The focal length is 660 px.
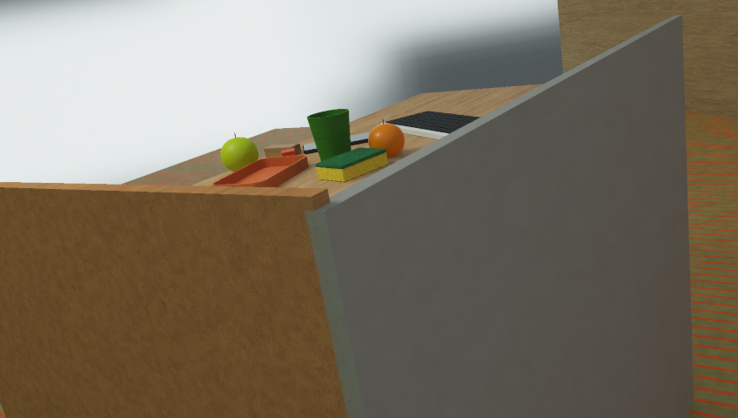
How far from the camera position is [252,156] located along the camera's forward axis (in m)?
1.285

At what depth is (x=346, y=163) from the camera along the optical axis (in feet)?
3.587

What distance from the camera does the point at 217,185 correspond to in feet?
3.729

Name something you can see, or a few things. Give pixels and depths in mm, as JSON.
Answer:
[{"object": "cup", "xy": [331, 132], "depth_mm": 1173}, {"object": "tray", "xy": [265, 171], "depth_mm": 1266}, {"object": "sponge", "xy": [352, 165], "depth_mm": 1097}, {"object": "block", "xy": [278, 148], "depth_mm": 1380}]

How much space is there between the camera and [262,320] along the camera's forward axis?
577 mm

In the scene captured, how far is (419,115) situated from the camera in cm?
148.6

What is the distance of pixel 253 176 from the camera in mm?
1241

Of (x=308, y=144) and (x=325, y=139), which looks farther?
(x=308, y=144)

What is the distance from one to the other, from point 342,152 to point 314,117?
0.261ft

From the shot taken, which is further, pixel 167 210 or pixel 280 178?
pixel 280 178

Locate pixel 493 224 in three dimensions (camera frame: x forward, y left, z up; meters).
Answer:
(0.730, -0.138, -0.017)

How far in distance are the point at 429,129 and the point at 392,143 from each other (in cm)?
16.8

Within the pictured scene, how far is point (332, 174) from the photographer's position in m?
1.105

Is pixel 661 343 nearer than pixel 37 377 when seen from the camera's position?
No

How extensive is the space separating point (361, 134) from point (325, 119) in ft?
0.903

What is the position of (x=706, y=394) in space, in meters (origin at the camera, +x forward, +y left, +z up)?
(1.802, -0.917, -0.503)

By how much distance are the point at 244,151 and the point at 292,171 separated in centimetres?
13.8

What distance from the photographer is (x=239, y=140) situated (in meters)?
1.282
